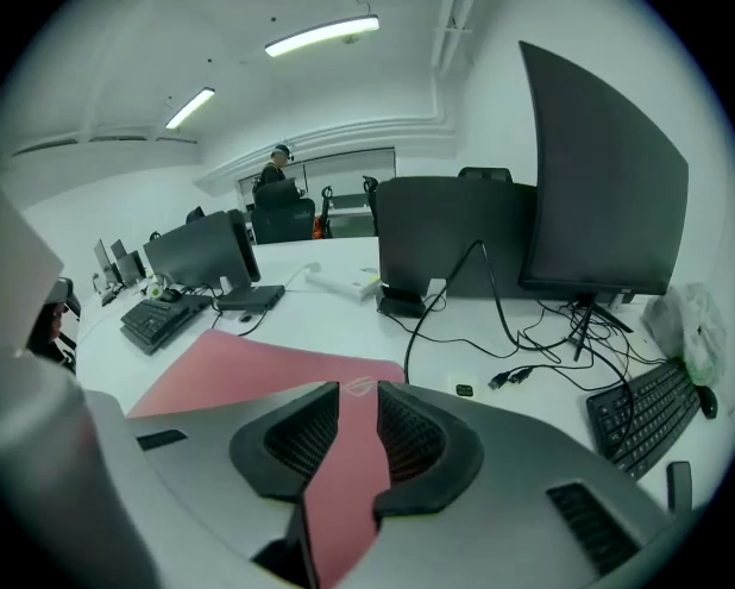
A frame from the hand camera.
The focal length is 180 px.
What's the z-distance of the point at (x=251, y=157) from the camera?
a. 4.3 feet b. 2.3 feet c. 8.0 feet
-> c.
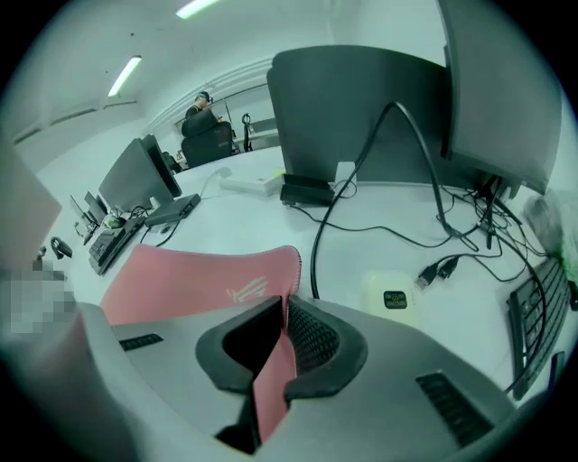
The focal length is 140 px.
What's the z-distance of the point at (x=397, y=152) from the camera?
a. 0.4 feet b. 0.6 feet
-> b.
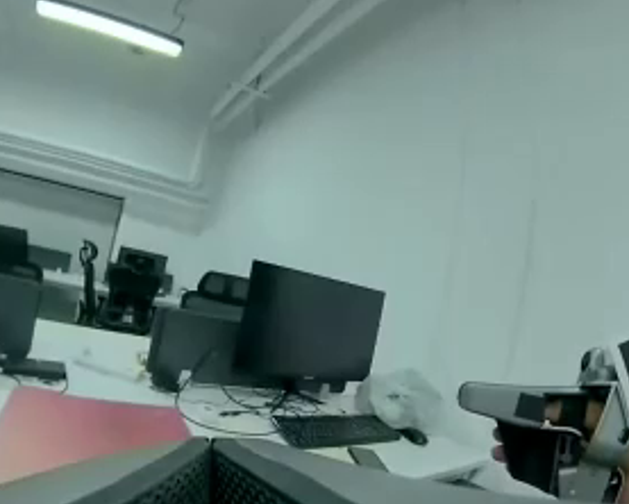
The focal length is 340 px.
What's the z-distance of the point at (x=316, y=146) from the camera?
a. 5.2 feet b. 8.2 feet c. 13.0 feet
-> b.
